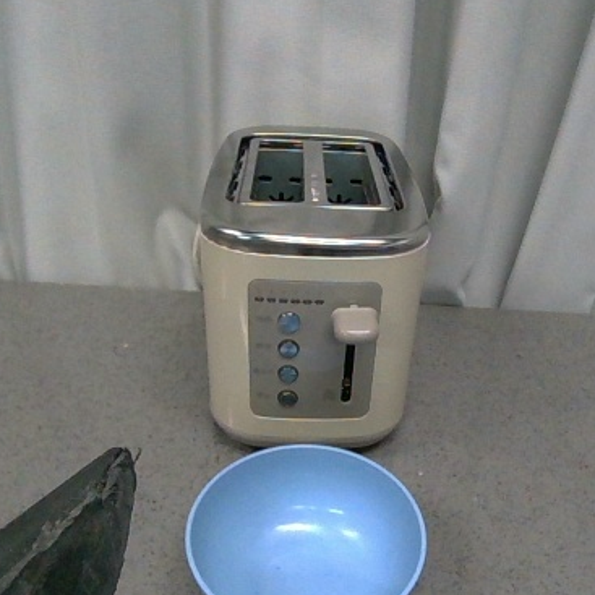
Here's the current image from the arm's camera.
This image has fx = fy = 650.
I need to center on the toaster seen at (331, 328). Shift left or right?
left
What is the depth value of the toaster seen at (331, 328)? In millimeters, please. No need to be exact.
420 mm
What move in the gripper's own frame would carry the fingertips to the blue bowl seen at (307, 539)? In millimeters, please. No need to be exact.
left by 29 mm, down by 250 mm and forward by 227 mm
